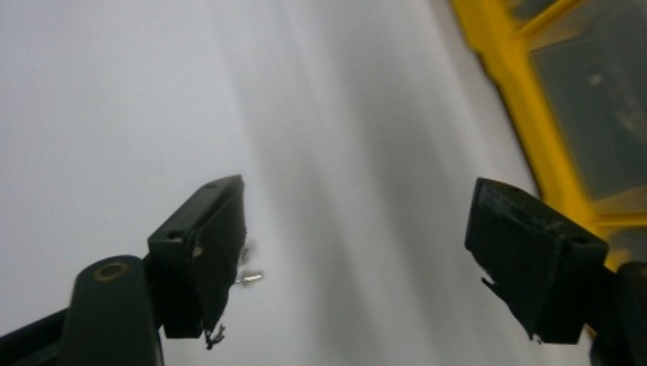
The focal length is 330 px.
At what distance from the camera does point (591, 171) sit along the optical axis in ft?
0.62

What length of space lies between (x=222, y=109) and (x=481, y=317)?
0.21 meters

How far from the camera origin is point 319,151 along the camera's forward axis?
0.682 ft

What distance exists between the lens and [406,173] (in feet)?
0.70

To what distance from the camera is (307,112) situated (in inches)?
8.27

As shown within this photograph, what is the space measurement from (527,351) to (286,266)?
16.3cm

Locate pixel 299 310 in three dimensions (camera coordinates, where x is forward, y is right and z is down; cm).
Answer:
(19.3, -1.3, 7.4)

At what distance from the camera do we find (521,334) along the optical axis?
0.688 ft

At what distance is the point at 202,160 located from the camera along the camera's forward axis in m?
0.20

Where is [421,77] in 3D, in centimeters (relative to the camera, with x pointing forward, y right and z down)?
(22.5, 6.7, -7.2)

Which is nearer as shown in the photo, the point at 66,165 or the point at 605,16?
the point at 605,16

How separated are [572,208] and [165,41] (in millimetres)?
268

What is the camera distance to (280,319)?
0.625 feet

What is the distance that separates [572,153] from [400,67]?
0.12m

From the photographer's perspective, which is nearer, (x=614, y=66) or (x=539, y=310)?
(x=539, y=310)

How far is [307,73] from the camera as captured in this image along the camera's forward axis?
21.4cm

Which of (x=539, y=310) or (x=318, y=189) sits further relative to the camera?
(x=318, y=189)

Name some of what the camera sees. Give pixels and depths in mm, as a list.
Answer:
- organizer [550, 98]: 201 mm
